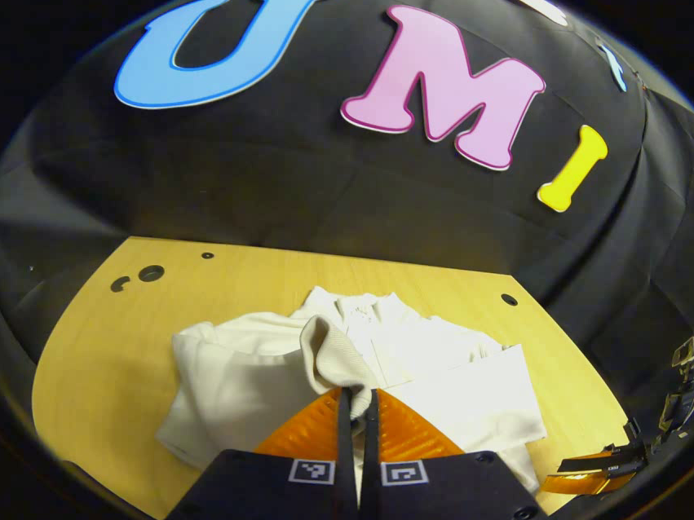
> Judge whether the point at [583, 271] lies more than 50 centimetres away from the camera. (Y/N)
Y
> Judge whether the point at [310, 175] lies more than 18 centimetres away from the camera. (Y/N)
Y
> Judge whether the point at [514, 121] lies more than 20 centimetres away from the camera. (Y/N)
Y
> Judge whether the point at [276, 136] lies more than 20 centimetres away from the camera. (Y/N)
Y
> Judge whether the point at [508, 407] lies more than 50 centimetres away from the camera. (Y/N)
N
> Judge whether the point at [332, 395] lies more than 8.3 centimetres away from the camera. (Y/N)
Y
